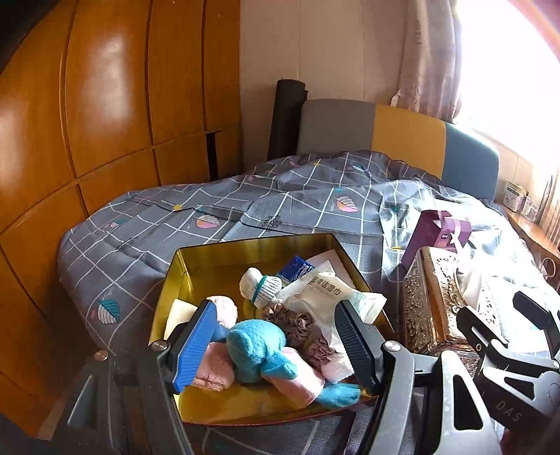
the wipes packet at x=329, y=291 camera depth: 0.23 meters
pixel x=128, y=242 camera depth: 0.45 meters
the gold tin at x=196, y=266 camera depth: 0.37 meters
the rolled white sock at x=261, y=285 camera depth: 0.28 meters
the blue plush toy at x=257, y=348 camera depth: 0.18 meters
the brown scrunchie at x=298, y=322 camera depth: 0.22 meters
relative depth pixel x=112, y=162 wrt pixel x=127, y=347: 0.37 meters
